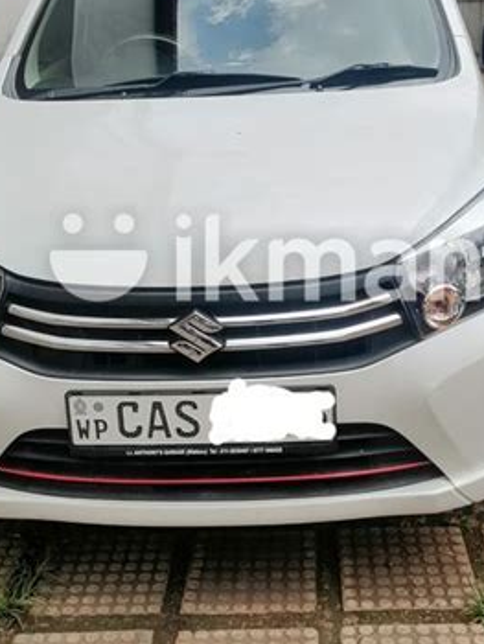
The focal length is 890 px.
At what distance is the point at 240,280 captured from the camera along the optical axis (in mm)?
1816

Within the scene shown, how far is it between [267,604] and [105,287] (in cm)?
84

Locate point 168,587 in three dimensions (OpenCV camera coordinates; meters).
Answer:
(-0.17, 0.63, 2.18)

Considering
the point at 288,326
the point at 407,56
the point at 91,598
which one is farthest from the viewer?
the point at 407,56

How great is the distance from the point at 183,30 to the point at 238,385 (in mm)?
1482

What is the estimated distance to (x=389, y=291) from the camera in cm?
183

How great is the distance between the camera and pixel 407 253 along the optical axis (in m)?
1.86

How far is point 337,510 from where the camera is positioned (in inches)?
75.2

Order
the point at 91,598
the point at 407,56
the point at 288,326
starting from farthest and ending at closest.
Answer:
the point at 407,56 → the point at 91,598 → the point at 288,326

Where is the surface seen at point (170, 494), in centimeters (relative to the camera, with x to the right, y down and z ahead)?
(-15, 37, 196)

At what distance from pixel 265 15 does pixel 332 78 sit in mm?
407

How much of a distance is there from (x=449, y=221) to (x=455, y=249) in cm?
7

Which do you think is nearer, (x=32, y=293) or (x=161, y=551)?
(x=32, y=293)

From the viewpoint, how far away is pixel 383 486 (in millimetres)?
1922

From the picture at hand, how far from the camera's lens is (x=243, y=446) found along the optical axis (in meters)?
1.87

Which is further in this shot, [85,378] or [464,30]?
[464,30]

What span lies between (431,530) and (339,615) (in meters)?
0.38

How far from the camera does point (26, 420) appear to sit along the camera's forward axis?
6.27 feet

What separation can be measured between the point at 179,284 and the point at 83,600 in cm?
83

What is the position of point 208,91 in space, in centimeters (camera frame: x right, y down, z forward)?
(-10, -68, 257)

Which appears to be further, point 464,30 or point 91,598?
point 464,30

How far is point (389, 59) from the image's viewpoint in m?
2.66

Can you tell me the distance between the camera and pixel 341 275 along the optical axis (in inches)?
71.9
